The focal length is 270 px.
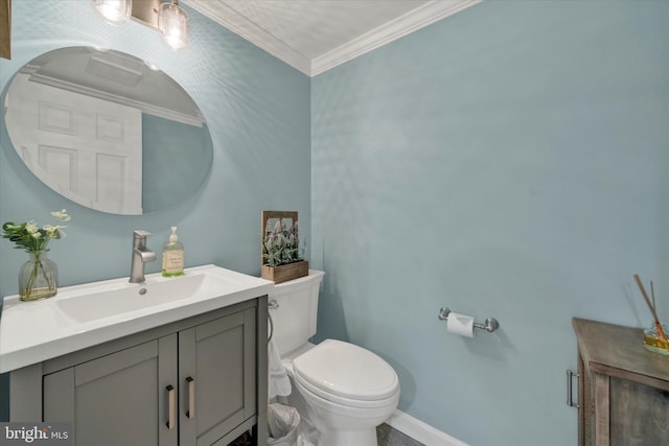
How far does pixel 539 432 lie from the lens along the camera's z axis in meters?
1.20

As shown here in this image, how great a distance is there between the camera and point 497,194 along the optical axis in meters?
1.30

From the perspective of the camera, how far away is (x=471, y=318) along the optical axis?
1.34 metres

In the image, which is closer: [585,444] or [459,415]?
[585,444]

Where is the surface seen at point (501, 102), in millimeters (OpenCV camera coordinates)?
(803, -579, 1284)

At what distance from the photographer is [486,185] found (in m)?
1.33

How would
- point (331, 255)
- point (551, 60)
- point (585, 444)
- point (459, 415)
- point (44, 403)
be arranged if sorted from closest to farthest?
point (44, 403), point (585, 444), point (551, 60), point (459, 415), point (331, 255)

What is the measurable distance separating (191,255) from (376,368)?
43.4 inches

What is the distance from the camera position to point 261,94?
171cm

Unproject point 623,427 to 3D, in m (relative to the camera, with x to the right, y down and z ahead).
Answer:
(0.82, 0.58, 0.76)

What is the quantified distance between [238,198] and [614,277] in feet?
5.86

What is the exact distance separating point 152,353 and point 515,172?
1596 millimetres

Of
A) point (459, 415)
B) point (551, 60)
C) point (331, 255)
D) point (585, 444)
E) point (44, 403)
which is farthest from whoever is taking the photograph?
point (331, 255)

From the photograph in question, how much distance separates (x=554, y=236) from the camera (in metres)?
1.16

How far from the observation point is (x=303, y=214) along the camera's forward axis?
2014 millimetres

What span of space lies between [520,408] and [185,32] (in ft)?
7.55

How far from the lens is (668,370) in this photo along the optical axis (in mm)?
747

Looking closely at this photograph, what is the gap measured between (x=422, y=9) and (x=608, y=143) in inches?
44.8

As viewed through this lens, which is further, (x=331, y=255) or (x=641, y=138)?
(x=331, y=255)

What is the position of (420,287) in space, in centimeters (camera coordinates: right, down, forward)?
(50, 37, 154)

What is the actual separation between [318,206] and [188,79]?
110 centimetres

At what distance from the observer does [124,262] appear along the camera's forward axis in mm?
1171

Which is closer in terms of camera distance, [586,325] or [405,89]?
[586,325]
